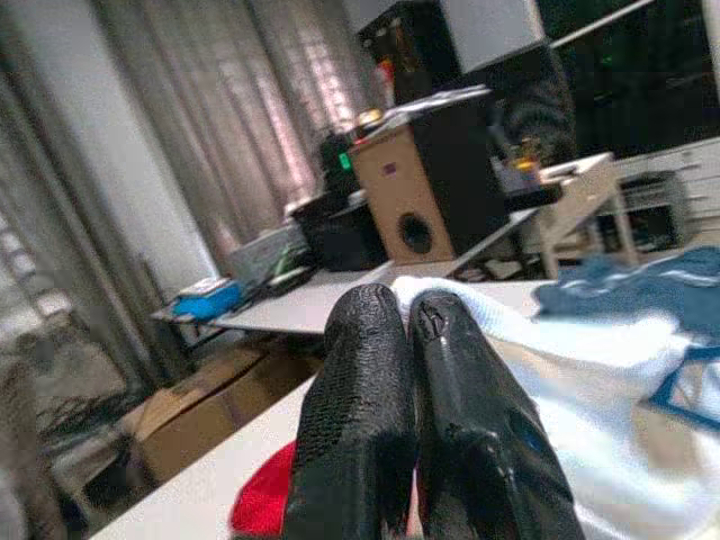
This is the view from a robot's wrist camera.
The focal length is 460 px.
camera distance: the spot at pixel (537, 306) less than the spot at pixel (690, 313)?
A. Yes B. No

B

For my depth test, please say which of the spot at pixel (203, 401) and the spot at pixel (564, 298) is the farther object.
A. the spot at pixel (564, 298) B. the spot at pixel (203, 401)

B

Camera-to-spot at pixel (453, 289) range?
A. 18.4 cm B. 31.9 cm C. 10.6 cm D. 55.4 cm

C

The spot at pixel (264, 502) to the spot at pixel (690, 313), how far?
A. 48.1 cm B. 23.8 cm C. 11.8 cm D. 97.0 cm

A

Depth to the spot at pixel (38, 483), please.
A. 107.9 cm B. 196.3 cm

A

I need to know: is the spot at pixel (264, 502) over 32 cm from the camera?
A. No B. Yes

B

